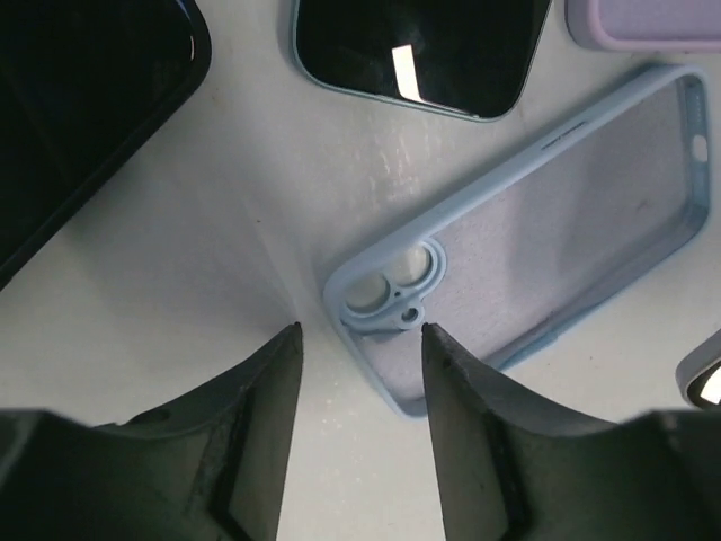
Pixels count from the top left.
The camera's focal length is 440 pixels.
<question>To push the lilac case @ (612, 25) off the farther of the photo's left and right edges, which side of it do I poke, right or left?</question>
<answer>right</answer>
<question>If the arm reached for the image centre instead of the light blue phone case @ (539, 241), which way would it be off from the light blue phone case @ (539, 241), left or right?</question>
<answer>left</answer>
